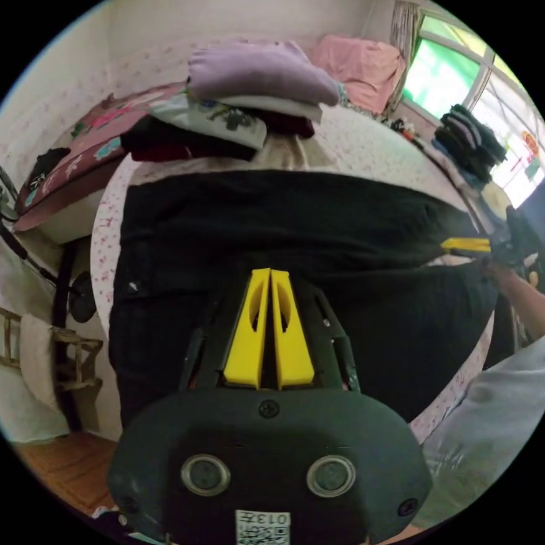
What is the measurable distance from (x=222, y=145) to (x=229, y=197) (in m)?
0.139

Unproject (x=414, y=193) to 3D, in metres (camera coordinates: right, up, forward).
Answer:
(0.422, 0.234, 0.387)

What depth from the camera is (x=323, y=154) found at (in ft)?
1.286

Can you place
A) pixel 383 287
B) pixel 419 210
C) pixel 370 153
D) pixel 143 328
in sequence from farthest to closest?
1. pixel 370 153
2. pixel 419 210
3. pixel 383 287
4. pixel 143 328

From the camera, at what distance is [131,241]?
21.7cm

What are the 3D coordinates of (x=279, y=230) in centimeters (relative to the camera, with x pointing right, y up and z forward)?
(1.0, 6.0, 24.6)

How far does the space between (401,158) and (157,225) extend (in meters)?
0.841

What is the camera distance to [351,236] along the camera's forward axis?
0.905 feet

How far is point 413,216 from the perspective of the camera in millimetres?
336

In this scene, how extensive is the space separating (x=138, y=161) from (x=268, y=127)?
0.340 metres

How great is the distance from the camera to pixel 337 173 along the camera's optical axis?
14.30 inches

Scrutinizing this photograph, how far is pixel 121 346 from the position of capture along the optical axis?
0.165m

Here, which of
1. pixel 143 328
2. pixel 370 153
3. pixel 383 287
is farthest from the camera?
pixel 370 153

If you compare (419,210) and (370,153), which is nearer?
(419,210)

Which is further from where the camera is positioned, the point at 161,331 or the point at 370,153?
the point at 370,153

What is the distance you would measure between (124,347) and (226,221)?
0.745 feet

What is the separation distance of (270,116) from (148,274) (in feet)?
1.429

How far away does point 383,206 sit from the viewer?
329mm

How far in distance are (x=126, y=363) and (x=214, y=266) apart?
177mm

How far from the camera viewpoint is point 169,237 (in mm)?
223

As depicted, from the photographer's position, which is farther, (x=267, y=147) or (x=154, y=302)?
(x=267, y=147)

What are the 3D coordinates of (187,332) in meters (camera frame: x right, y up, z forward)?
(-0.100, -0.070, 0.184)

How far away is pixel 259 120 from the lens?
12.14 inches
